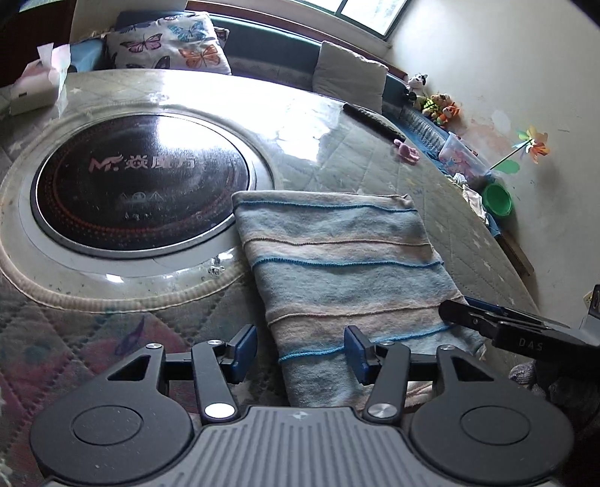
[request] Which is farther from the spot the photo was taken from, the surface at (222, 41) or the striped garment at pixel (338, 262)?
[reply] The farther one is the surface at (222, 41).
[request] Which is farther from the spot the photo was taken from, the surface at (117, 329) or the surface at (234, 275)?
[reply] The farther one is the surface at (234, 275).
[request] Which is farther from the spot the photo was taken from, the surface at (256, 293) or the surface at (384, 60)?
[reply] The farther one is the surface at (384, 60).
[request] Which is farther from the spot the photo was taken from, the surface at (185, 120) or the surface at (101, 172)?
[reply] The farther one is the surface at (185, 120).
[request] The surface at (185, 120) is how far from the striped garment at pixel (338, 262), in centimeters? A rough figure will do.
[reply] 27 cm
